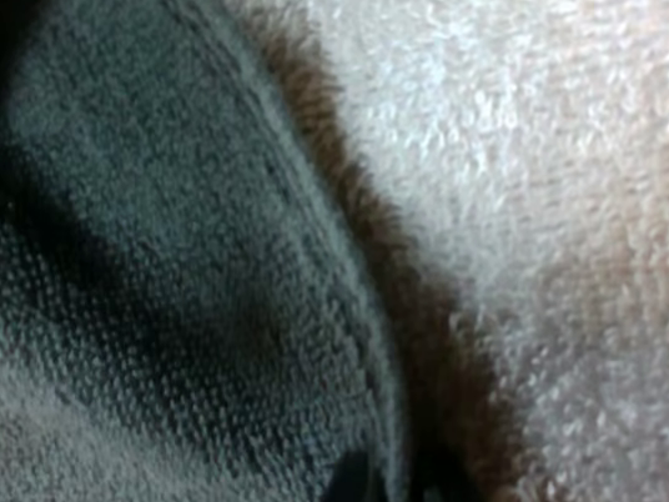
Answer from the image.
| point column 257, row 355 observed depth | 12.3 cm |
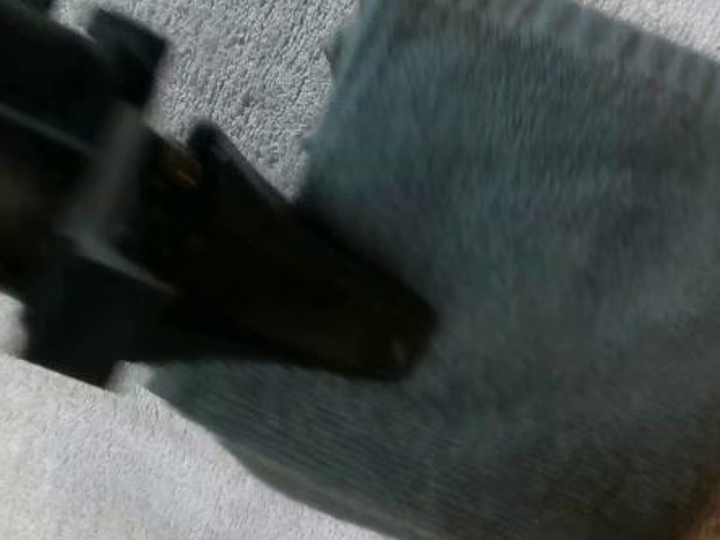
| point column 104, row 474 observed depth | 39.2 cm |
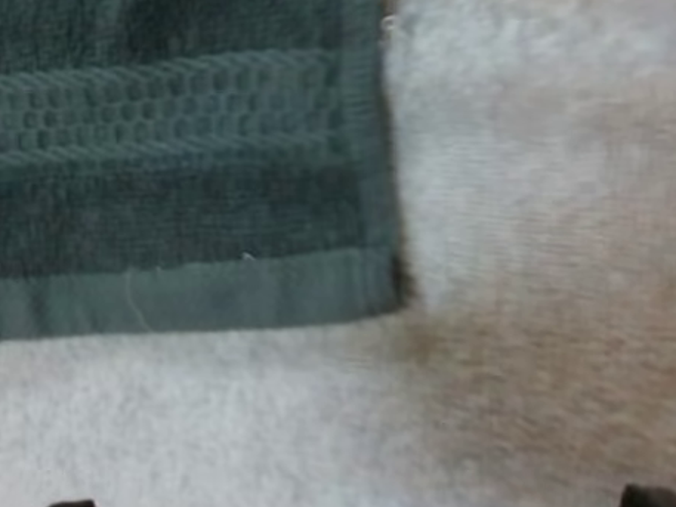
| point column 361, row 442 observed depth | 24.2 cm |
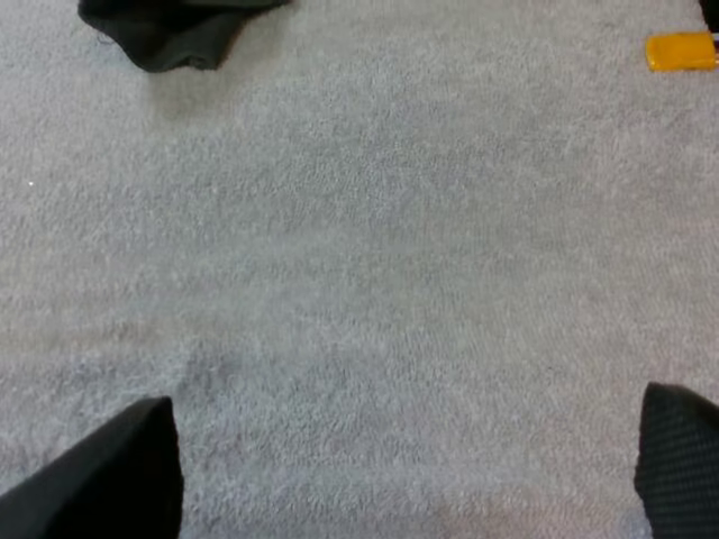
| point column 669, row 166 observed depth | 29.2 cm |
